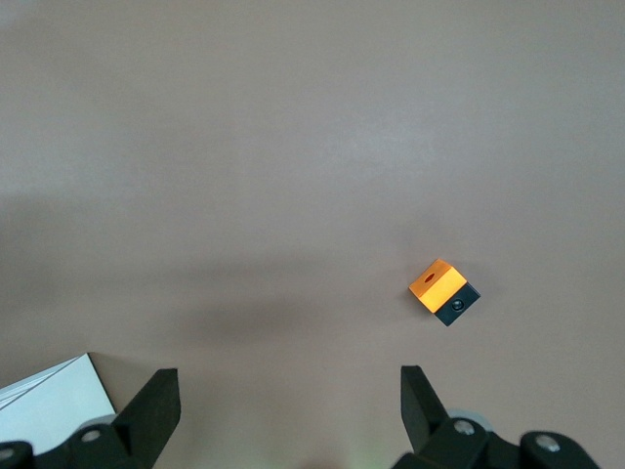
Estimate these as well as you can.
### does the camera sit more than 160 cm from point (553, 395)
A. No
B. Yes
A

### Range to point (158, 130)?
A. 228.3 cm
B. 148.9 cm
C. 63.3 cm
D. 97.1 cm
C

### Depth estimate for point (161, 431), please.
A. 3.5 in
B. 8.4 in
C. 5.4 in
C

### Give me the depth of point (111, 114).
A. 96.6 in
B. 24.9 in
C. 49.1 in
B

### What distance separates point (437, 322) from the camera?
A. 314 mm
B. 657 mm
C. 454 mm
B

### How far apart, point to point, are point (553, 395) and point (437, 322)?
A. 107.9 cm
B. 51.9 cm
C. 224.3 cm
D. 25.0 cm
D

